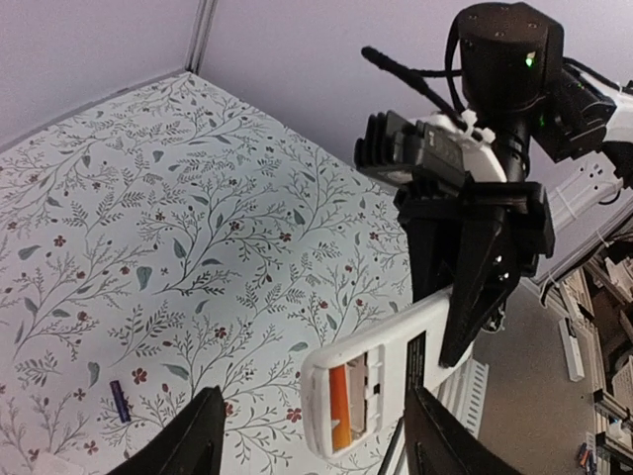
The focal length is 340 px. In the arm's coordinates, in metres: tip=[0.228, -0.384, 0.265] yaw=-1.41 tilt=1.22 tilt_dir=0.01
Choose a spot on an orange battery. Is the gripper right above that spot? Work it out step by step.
Orange battery: at (339, 405)
Where the gripper would land: (212, 457)
Error right in the picture ≈ 0.022 m
Error up in the picture ≈ 0.008 m
Picture right, in the arm's axes = (cos(yaw), sin(yaw)) = (cos(-1.41), sin(-1.41)) = (0.160, -0.987)
Picture up, in the arm's axes = (-sin(yaw), cos(yaw)) = (0.987, 0.160)
Move = error right × picture right + error up × picture up = 0.022 × (0.160, -0.987) + 0.008 × (0.987, 0.160) = (0.011, -0.020) m
New position = tip + move = (0.228, -0.384) + (0.011, -0.020) = (0.239, -0.404) m
Length of the move = √(0.011² + (-0.020)²) = 0.023 m
Lined up (within 0.02 m)? 0.023 ≥ 0.02, so no
